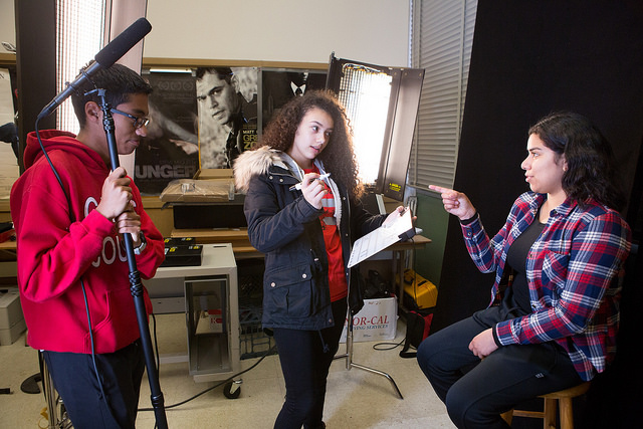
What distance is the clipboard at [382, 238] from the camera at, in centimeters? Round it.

201

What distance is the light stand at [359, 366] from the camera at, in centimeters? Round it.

296

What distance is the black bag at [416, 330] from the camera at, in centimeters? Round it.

325

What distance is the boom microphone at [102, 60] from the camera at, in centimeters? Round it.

141

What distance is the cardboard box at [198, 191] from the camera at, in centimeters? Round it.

316

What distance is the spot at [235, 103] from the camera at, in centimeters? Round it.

360

